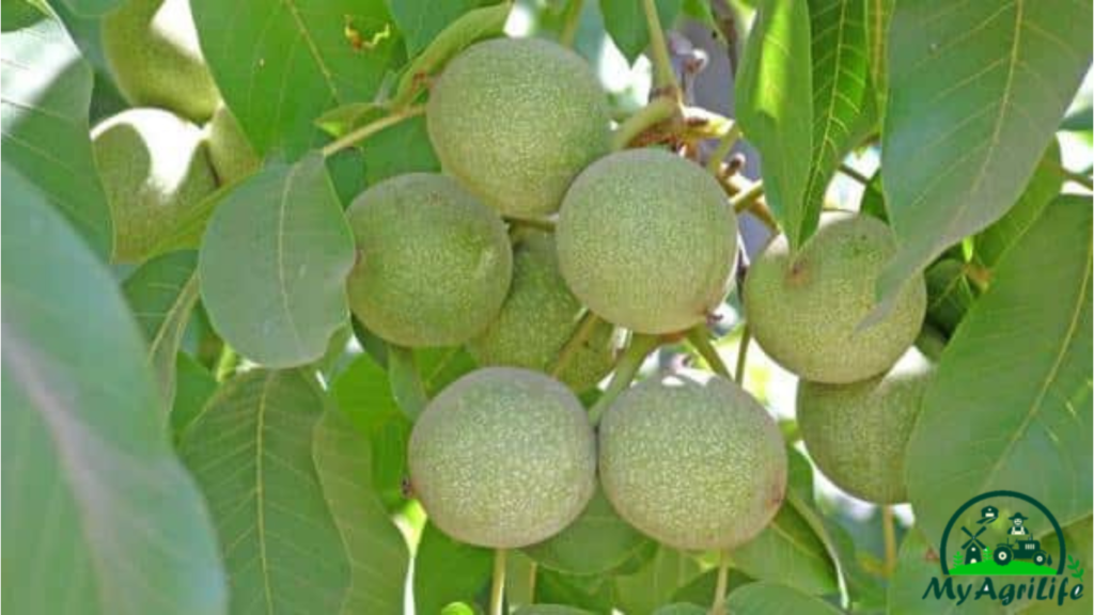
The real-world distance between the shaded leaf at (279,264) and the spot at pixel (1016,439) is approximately 19 cm.
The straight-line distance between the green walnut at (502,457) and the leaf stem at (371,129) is 10 cm.
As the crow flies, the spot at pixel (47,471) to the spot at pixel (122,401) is 2 cm.
